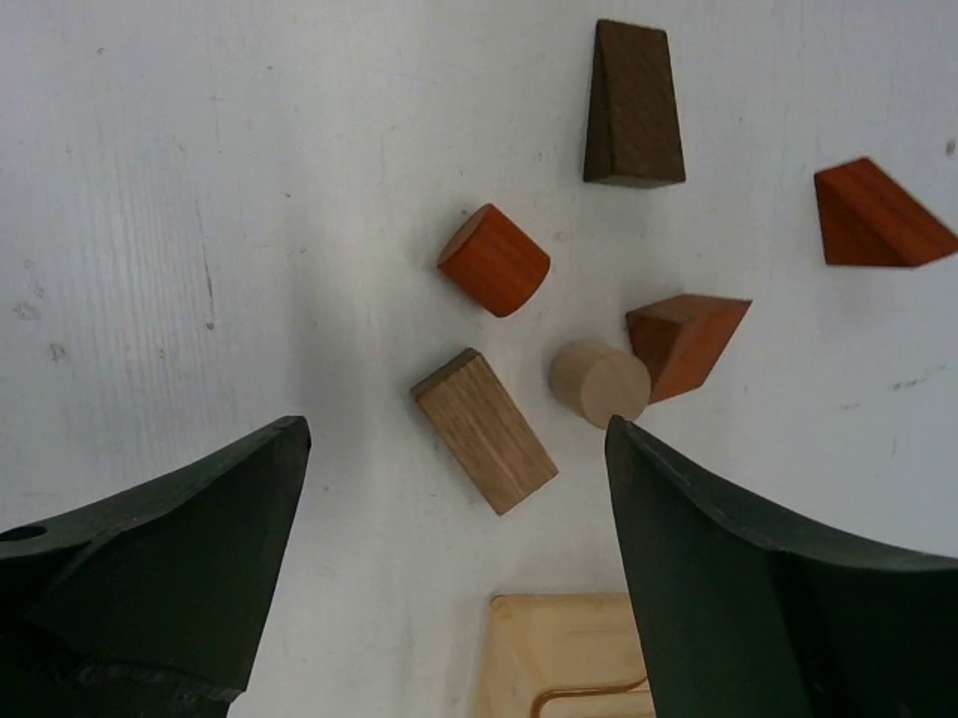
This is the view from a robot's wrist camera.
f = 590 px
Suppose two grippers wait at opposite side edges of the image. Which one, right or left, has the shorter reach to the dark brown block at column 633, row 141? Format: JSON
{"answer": "right"}
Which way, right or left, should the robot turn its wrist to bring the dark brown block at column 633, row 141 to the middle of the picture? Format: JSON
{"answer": "right"}
